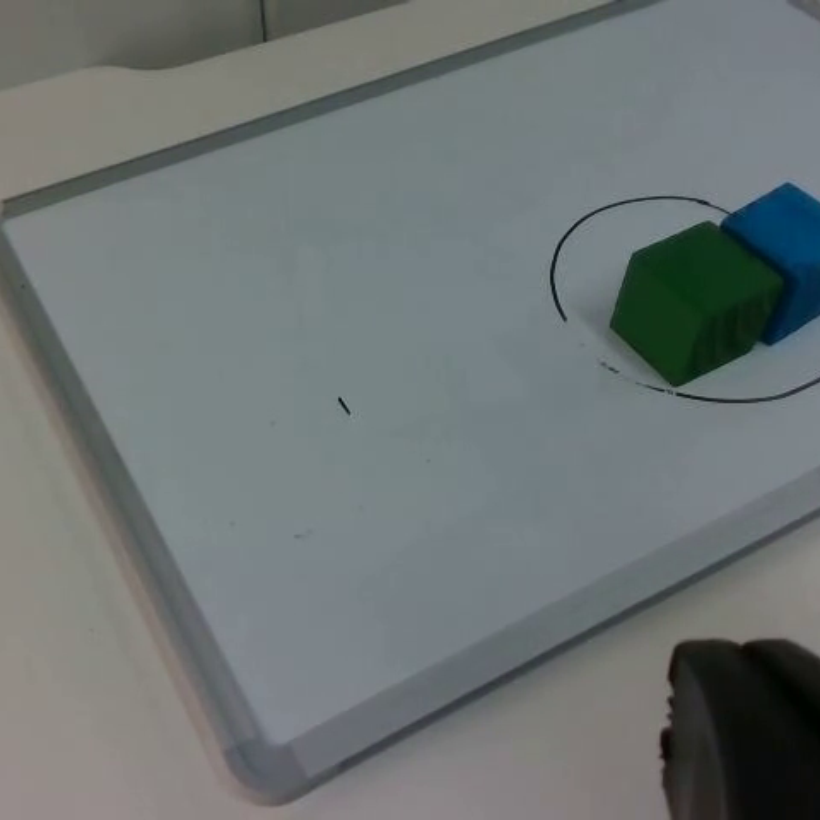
Ignore everything else; how wide is the green cube @ <699, 298>, in metres? Just the number.
=> 0.075
Identify whichever of the green cube @ <699, 298> and the circle lies farther from the camera.
=> circle
Quick check: how far is the blue cube @ <808, 243> from the green cube @ <699, 298>, in metres? Just the number.
=> 0.067
From where this photo was taken, how far away is the blue cube @ <808, 243>, in metres? Just the number.
=> 0.496
